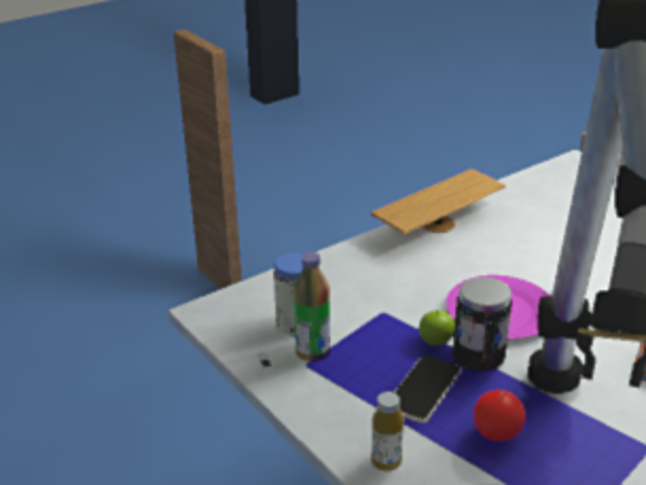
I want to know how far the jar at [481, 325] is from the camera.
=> About 1.46 m
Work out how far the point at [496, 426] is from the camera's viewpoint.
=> About 1.34 m
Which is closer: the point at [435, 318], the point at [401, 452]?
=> The point at [401, 452]
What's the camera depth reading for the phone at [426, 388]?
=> About 1.47 m
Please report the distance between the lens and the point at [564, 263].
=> About 1.33 m
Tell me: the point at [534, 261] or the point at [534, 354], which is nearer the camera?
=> The point at [534, 354]
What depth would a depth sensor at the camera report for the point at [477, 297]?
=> About 1.46 m
